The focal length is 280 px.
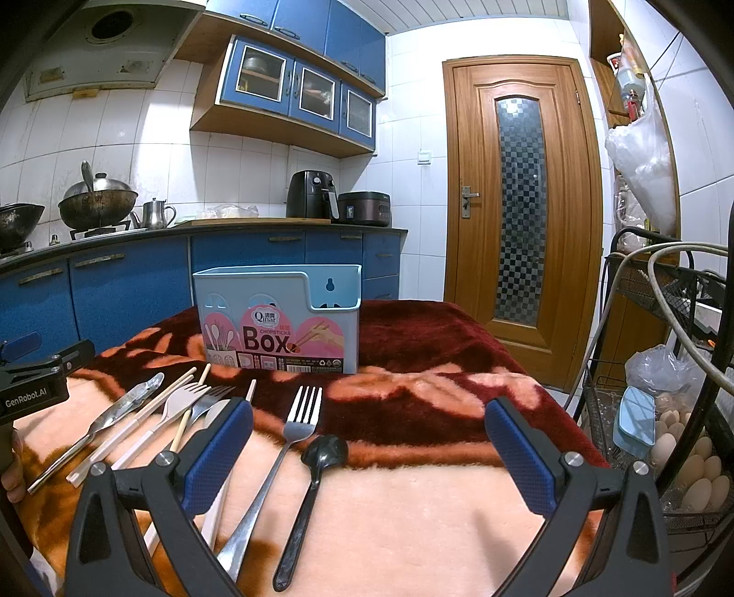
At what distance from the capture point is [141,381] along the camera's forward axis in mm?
228

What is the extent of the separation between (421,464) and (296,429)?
94mm

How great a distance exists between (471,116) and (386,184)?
2.272 feet

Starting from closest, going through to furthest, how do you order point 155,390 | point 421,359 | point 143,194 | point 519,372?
point 155,390
point 519,372
point 421,359
point 143,194

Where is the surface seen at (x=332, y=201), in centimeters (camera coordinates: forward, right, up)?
(128.0, -17.1, 57.1)

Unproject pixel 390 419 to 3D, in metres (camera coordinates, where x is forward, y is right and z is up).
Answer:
(0.207, 0.017, -0.078)

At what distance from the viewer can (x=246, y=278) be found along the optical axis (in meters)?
0.27

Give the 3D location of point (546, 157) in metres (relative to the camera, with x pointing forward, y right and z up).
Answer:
(1.065, 0.928, 0.839)

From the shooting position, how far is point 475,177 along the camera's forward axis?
1.32 metres

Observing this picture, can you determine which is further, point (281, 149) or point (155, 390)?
point (281, 149)

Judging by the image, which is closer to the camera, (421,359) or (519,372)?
(519,372)

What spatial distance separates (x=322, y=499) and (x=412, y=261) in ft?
5.32

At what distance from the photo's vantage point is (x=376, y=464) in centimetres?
16.0

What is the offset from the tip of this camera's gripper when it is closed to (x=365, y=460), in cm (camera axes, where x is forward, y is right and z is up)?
(3.4, -0.3, -5.4)

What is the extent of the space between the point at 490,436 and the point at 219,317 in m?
0.28

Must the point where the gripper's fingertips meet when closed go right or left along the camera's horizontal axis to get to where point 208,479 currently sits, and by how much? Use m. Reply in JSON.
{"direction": "left", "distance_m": 0.049}

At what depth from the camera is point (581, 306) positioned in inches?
44.80

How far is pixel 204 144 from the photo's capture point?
1001mm

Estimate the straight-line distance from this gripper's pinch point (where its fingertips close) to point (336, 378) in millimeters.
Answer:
152

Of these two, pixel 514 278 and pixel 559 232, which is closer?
pixel 559 232

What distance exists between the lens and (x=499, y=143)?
1189mm

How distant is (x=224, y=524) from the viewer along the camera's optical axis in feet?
0.34

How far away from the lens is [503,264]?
136.5 cm

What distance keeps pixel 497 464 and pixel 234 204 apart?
1.49 metres

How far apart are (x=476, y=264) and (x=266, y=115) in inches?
51.43

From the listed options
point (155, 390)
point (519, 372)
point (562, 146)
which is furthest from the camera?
point (562, 146)

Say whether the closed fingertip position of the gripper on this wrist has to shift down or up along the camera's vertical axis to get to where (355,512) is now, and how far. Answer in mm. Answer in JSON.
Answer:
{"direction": "down", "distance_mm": 66}
